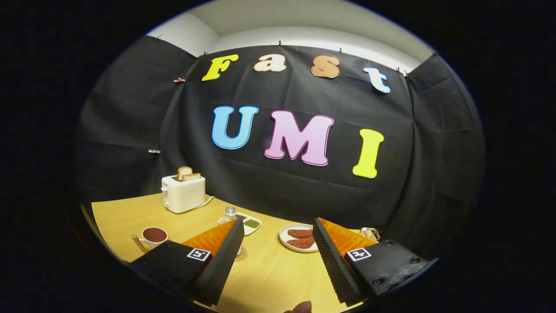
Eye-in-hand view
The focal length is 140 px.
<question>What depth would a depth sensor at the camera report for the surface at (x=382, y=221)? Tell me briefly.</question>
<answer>The camera is 656 mm from the surface at (x=382, y=221).</answer>
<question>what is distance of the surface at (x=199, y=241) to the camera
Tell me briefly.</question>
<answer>It's about 83 mm away.</answer>
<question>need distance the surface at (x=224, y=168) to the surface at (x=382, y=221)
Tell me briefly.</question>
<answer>1067 mm or so.</answer>
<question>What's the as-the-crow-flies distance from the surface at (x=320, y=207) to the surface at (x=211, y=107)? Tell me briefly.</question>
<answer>Around 1003 mm, point to point.</answer>
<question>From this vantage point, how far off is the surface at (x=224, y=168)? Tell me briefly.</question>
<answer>813 mm, roughly.</answer>
